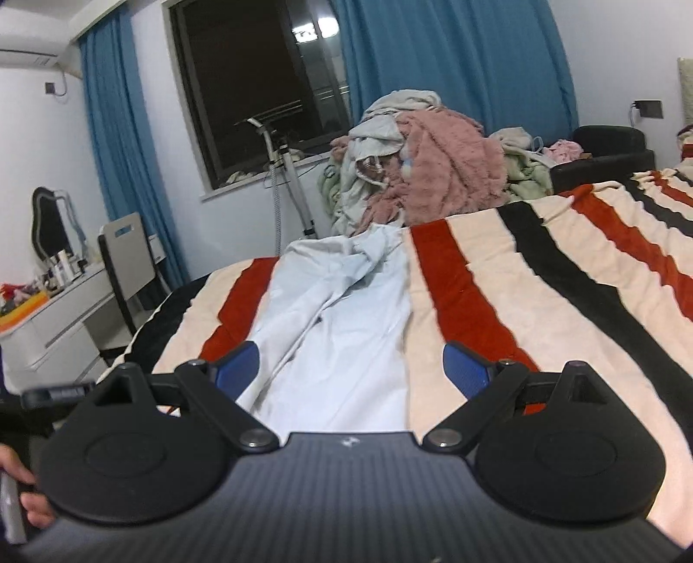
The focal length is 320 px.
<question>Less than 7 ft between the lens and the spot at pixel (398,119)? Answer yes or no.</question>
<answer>yes</answer>
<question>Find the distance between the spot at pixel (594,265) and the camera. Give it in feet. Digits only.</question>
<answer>1.4</answer>
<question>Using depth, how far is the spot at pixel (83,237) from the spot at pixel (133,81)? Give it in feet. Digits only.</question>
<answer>3.4</answer>
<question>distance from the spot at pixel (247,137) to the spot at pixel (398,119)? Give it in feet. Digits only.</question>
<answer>3.4</answer>
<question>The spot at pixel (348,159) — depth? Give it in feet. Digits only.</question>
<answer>4.4</answer>
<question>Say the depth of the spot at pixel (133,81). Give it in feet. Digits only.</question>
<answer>4.7</answer>
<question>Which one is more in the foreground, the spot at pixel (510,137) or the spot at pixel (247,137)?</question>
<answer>spot at pixel (510,137)</answer>
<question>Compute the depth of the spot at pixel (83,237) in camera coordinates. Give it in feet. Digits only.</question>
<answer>4.7</answer>
